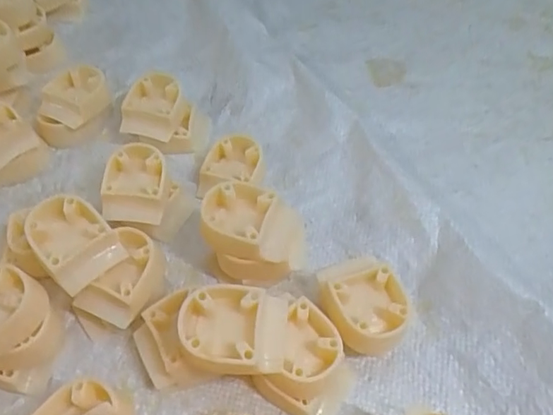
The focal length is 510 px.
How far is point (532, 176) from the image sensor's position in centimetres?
43.1

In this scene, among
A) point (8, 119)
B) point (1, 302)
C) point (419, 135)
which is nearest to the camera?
point (1, 302)

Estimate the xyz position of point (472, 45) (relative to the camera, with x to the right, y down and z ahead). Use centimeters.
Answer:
(20.5, -16.9, 55.0)

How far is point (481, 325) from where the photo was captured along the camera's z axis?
341mm

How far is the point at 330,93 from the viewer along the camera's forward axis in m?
0.470

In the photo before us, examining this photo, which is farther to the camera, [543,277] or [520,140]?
[520,140]

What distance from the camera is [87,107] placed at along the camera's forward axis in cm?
47.2

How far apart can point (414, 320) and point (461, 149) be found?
18.4 cm

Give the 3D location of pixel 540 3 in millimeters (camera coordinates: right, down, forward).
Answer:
(303, -234, 610)

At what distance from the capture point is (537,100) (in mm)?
499

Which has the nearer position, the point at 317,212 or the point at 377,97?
the point at 317,212

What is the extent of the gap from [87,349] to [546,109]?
0.447 meters

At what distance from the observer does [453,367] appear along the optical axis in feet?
1.088

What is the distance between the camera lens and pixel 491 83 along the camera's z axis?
50.1 centimetres

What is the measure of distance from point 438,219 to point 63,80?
13.66 inches

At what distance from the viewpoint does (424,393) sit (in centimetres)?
32.5

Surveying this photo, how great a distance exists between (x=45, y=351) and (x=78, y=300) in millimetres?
41

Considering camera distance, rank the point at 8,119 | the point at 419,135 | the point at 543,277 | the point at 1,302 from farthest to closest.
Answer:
the point at 419,135 > the point at 8,119 > the point at 543,277 > the point at 1,302

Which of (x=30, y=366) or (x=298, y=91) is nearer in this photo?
(x=30, y=366)

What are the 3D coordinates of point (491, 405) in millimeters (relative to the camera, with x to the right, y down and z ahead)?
(131, 121, 315)

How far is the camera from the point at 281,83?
0.480 m

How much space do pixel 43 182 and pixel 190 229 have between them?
134 millimetres

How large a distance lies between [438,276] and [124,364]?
0.225 meters
